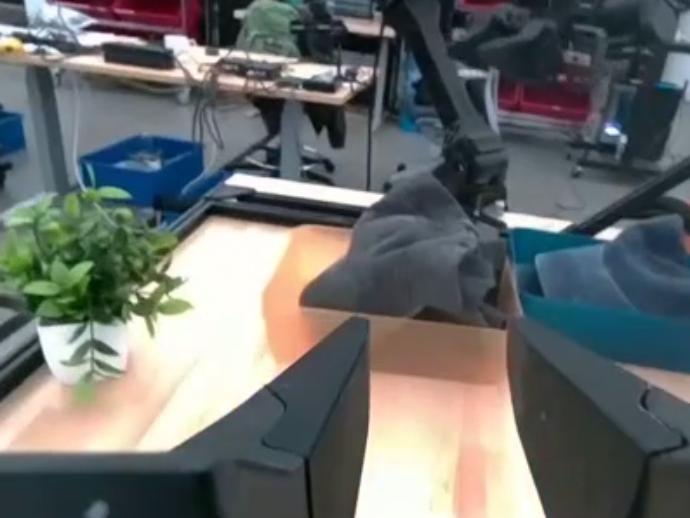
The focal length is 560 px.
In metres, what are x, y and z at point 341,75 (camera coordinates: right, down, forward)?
(-0.010, -0.740, 2.263)

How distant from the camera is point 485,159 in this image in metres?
0.718

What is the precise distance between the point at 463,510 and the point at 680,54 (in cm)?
395.0

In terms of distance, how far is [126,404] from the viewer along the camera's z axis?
1.639 ft

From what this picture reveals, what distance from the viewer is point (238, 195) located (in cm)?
89.8

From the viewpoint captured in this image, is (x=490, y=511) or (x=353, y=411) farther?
(x=490, y=511)

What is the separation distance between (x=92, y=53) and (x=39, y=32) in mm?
376

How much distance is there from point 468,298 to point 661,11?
0.346 meters

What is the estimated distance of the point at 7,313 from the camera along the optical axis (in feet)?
6.894

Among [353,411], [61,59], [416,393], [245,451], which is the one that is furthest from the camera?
[61,59]

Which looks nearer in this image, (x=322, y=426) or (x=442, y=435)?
(x=322, y=426)

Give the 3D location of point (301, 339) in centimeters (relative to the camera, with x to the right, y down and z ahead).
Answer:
(-4.1, 7.8, 55.1)

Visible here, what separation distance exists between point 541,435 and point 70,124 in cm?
342.2

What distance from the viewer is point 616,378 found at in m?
0.074

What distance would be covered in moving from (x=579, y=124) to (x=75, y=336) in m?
4.174

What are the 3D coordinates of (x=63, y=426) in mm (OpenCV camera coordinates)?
(-226, 135, 474)

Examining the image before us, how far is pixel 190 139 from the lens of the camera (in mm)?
3150

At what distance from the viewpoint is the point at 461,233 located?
53.1cm

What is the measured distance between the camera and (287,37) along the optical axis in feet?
9.157

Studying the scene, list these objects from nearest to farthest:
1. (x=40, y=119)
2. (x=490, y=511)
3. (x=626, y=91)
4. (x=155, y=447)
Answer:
(x=490, y=511) → (x=155, y=447) → (x=40, y=119) → (x=626, y=91)

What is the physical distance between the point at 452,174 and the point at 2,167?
3.134 metres

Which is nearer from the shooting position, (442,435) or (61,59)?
(442,435)

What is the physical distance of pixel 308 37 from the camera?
268.6cm
